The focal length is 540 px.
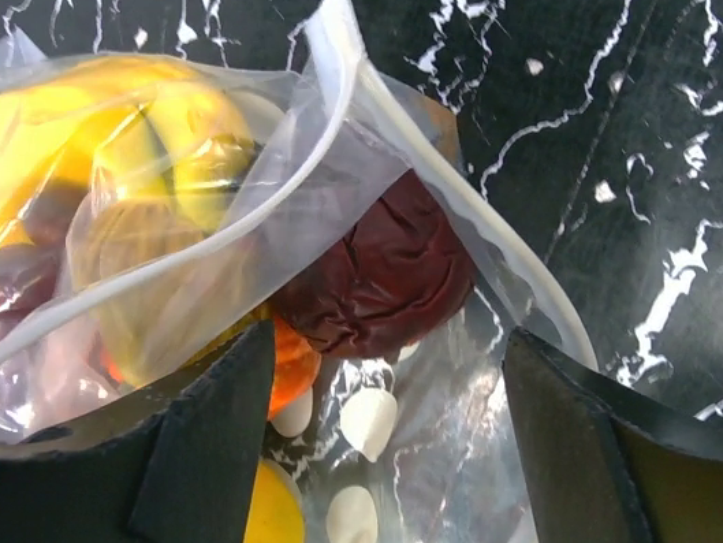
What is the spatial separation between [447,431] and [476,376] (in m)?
0.027

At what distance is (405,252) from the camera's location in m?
0.152

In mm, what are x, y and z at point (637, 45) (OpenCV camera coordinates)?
(89, -73, 167)

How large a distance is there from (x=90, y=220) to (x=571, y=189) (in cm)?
15.0

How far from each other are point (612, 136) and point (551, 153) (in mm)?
20

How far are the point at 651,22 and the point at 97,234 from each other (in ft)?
0.583

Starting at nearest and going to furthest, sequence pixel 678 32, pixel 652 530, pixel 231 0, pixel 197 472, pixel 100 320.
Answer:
pixel 652 530, pixel 197 472, pixel 100 320, pixel 678 32, pixel 231 0

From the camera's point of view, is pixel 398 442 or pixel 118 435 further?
pixel 398 442

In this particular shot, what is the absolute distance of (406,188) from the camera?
149 mm

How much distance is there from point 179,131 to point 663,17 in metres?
0.153

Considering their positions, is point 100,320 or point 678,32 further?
point 678,32

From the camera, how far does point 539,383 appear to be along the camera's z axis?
4.40 inches

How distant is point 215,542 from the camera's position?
10.3 cm

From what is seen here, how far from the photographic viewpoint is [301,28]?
0.199 m

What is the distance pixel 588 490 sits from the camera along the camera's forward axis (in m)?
0.084

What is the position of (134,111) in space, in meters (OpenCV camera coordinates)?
(-0.063, -0.045, 0.152)

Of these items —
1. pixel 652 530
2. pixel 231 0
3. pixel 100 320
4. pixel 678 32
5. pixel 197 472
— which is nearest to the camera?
pixel 652 530

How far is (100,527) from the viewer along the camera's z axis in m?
0.067

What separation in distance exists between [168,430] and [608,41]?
0.171m

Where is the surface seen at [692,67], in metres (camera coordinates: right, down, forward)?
(0.106, -0.065, 0.164)

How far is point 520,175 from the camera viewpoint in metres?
0.186

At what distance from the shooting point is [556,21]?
173mm
